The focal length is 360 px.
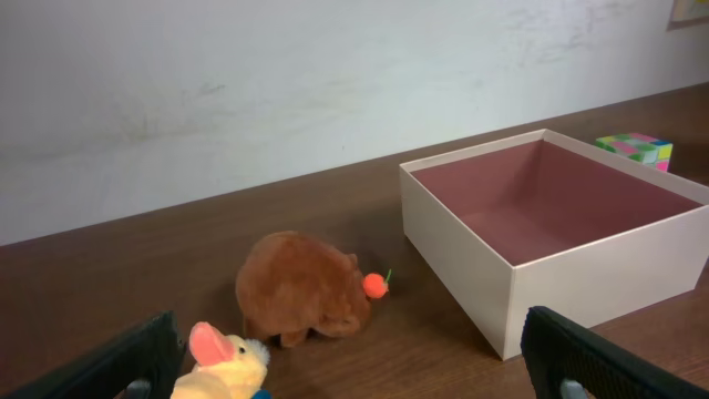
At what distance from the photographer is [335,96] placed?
58.6cm

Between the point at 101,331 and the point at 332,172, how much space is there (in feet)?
1.268

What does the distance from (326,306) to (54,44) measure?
0.494 m

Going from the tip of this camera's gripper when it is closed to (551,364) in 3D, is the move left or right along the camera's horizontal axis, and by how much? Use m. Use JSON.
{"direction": "right", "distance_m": 0.046}

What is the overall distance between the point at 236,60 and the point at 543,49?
538mm

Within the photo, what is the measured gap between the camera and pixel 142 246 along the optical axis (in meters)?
0.488

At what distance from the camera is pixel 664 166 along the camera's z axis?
438 millimetres

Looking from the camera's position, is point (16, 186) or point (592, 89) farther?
point (592, 89)

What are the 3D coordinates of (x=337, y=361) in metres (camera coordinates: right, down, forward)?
(-0.015, 0.131, 0.291)

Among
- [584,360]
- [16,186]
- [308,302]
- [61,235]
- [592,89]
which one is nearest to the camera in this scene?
[584,360]

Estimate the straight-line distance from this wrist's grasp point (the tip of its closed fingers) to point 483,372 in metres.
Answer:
0.218

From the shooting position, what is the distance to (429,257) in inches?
14.89

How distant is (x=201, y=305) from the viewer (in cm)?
37.3

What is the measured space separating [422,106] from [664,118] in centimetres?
44.0

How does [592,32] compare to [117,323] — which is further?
[592,32]

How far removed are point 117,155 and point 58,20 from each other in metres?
0.182

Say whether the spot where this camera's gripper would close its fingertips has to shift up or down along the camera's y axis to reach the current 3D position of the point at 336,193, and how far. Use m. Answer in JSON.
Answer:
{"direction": "up", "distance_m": 0.045}

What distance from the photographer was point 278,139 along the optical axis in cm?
59.0

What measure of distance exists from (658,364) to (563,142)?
242mm

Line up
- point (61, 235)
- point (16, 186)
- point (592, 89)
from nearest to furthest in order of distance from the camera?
point (16, 186) → point (61, 235) → point (592, 89)

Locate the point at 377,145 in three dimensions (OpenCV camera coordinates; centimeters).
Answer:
(3.8, -9.8, 64.5)

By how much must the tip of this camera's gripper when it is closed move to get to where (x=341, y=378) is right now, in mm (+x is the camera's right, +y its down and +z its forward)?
(-10, 104, 183)

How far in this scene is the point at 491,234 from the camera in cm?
41.3

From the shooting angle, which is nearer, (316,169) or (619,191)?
(619,191)

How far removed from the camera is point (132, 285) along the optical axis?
1.369 ft

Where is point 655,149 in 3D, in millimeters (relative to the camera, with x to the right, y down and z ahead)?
(361, -62, 429)

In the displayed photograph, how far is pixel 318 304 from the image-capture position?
0.933 feet
